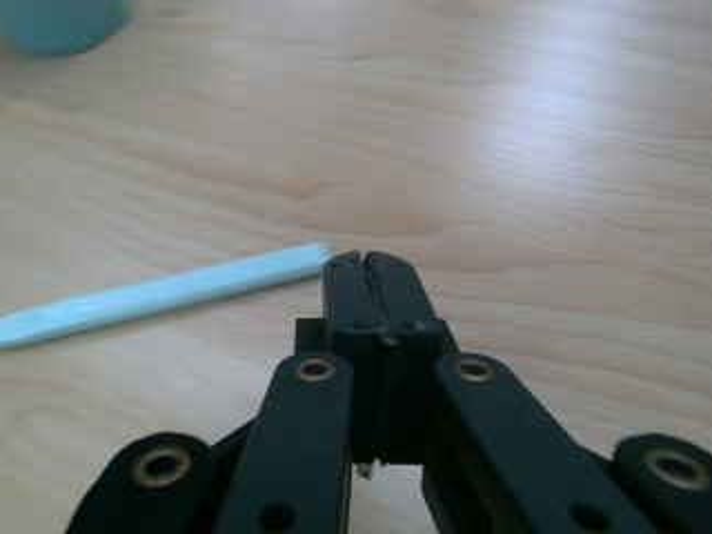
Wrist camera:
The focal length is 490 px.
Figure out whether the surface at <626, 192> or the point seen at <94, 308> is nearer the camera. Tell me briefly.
It's the point seen at <94, 308>.
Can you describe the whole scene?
The view looks down past a black two-jawed gripper toward a light surface with a wood-grain pattern. A long, slim, light blue object lies to the left, and part of a rounded teal object shows in the top left corner. A patch of bright light reflects off the surface at the upper right.
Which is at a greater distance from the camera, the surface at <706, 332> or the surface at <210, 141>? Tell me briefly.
The more distant is the surface at <210, 141>.
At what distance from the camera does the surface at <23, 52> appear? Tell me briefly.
It's roughly 9.9 inches from the lens.
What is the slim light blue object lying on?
It is lying on a light wood-grain surface.
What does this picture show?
A black robotic gripper with its jaws closed is held over a light wood-grain table, with a long light blue object and part of a teal object also in view.
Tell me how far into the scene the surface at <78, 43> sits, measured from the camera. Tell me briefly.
9.8 inches, roughly.
